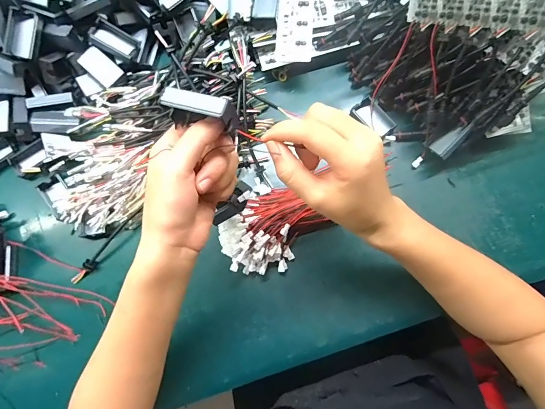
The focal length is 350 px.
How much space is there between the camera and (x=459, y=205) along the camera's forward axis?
410 millimetres

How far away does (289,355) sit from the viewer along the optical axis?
38.7cm

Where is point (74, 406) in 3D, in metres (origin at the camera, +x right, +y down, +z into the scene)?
(-0.169, 0.172, 0.308)

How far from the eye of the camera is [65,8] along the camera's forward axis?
1.290ft

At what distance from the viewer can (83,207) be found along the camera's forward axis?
0.400 metres

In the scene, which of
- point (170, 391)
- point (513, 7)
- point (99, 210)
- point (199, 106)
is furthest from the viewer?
point (99, 210)

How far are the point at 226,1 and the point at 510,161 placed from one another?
393mm

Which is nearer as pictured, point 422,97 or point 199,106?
point 199,106

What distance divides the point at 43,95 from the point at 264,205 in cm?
29.6

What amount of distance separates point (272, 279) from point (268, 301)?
0.024 metres

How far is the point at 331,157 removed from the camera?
24.1 centimetres

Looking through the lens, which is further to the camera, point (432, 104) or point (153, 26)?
point (153, 26)

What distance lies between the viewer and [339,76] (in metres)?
0.451

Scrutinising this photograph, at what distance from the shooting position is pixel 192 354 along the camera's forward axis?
384 mm

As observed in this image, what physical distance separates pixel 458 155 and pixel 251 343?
12.82 inches

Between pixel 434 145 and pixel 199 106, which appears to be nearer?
pixel 199 106

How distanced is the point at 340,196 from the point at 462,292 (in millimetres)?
165

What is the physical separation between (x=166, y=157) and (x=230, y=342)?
234mm

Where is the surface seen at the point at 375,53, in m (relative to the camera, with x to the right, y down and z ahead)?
(0.126, -0.184, 0.413)

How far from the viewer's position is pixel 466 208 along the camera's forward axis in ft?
1.343

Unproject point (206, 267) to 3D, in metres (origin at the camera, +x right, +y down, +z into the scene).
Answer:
(-0.075, 0.071, 0.401)

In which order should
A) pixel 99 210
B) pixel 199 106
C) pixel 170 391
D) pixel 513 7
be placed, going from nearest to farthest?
pixel 199 106 → pixel 513 7 → pixel 170 391 → pixel 99 210

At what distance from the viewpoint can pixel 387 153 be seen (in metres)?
0.427
